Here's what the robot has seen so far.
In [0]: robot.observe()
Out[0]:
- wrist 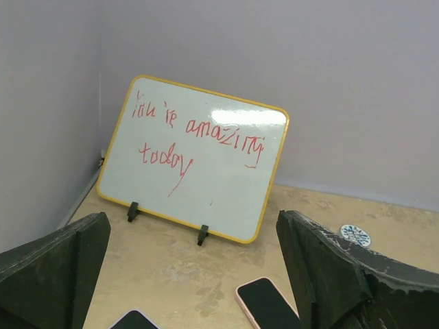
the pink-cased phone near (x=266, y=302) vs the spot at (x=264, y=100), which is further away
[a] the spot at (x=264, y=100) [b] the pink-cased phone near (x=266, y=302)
a
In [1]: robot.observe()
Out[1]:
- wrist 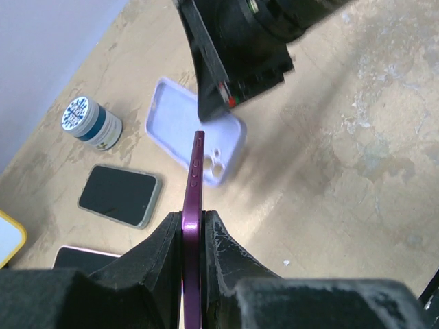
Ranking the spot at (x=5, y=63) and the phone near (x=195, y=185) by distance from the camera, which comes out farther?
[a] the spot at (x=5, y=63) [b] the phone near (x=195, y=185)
a
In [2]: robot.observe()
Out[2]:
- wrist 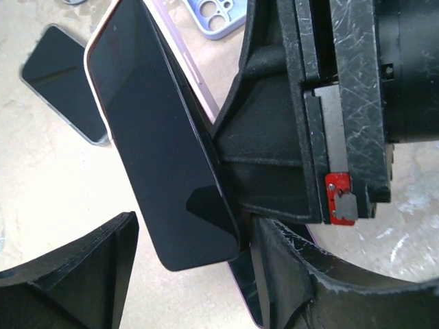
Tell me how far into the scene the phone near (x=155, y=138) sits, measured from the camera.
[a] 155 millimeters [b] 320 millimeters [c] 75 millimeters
a
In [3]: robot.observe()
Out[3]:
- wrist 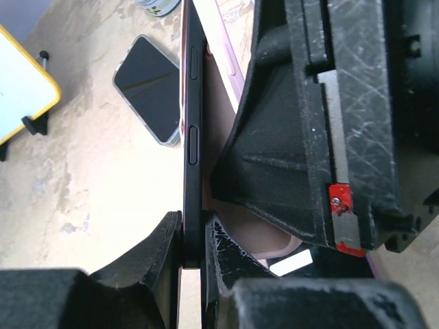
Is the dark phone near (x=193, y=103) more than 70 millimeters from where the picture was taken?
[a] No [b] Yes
b
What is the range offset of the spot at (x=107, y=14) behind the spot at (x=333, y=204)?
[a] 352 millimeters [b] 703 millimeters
a
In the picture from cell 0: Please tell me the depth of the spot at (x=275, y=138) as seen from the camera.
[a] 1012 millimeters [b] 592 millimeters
b
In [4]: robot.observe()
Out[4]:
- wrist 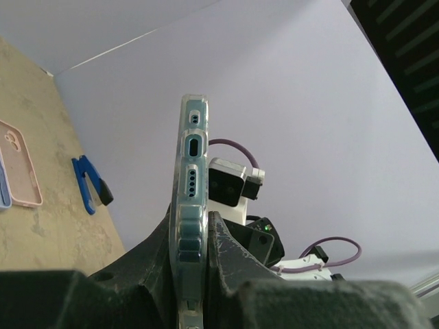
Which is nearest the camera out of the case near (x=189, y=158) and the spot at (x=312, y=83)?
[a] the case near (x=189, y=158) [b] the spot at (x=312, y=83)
a
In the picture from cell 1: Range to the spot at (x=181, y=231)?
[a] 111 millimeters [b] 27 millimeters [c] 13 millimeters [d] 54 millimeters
a
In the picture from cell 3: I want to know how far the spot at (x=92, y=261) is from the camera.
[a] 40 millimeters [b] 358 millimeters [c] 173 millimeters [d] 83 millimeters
b
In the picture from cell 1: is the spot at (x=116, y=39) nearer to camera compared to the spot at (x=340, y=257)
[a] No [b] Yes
a
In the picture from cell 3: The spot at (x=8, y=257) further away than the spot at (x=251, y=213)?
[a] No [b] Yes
b
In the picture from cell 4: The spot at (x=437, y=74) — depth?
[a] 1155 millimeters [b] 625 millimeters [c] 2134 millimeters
c
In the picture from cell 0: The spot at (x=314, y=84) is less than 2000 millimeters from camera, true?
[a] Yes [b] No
a
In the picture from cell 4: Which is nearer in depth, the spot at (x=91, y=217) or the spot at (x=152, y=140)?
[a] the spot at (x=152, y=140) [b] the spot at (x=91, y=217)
b
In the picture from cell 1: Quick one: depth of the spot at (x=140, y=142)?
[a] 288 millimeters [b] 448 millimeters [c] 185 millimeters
b
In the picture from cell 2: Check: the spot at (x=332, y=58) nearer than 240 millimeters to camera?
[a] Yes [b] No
a
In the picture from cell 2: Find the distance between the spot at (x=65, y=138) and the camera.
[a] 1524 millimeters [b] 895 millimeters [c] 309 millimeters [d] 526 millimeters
c
